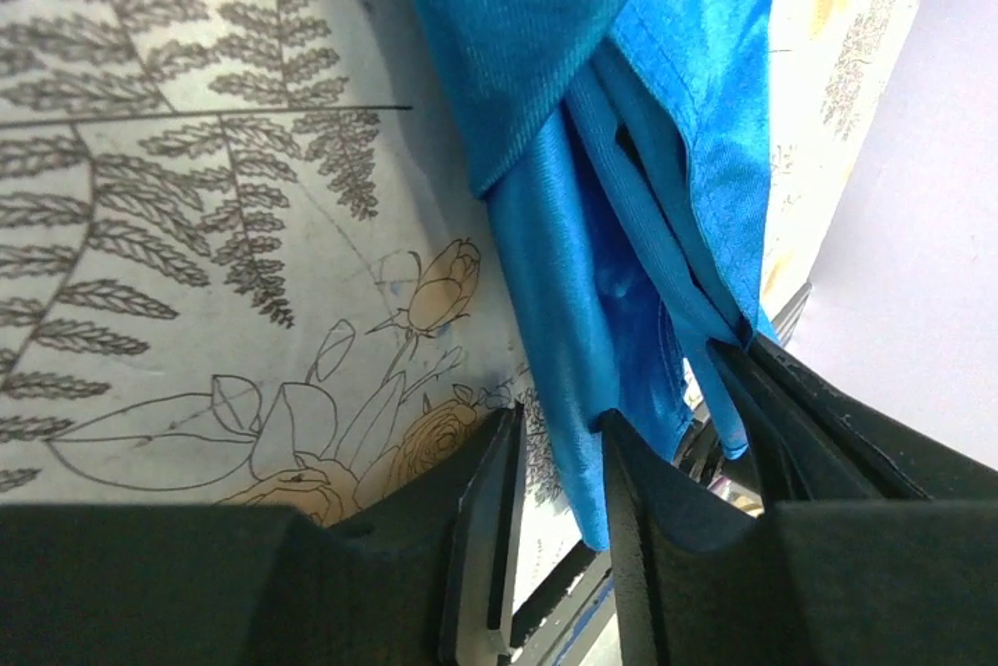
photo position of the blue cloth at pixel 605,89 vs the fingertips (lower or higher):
higher
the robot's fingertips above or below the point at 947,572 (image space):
above
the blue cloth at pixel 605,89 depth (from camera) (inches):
4
